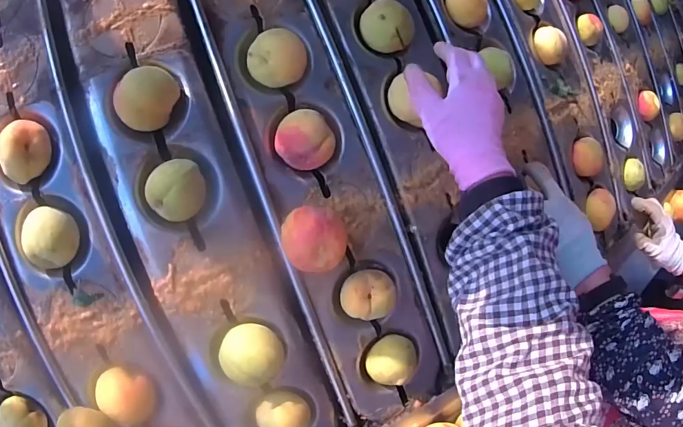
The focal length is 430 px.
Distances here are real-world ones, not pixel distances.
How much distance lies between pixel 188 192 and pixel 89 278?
137 mm

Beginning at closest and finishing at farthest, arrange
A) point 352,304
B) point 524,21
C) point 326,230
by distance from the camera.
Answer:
point 326,230 → point 352,304 → point 524,21

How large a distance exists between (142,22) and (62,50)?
90 mm

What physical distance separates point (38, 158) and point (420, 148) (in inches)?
16.26

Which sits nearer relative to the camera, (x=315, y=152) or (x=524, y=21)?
(x=315, y=152)

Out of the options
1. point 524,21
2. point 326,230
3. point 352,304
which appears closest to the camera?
point 326,230

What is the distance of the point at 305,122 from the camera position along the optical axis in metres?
0.407

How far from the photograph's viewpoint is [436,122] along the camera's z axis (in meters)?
0.391

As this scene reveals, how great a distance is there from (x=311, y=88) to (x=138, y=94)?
0.184m

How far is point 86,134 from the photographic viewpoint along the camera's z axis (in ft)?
1.164

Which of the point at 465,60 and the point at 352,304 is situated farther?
the point at 352,304

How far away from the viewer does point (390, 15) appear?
429 mm

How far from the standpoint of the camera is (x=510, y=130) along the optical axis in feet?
1.747

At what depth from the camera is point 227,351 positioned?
15.56 inches

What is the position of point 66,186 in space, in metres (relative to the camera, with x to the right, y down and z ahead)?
(-0.266, -0.017, 0.350)

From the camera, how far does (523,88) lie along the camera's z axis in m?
0.537

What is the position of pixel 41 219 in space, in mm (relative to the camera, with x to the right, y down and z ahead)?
(-276, 17, 324)

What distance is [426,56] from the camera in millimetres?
477

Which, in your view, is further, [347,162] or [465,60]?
[347,162]

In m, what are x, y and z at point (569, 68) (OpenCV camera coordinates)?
(0.370, -0.212, 0.577)

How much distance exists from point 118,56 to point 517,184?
15.78 inches

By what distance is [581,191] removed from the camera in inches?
23.19

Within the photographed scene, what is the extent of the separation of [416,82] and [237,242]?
0.784 feet
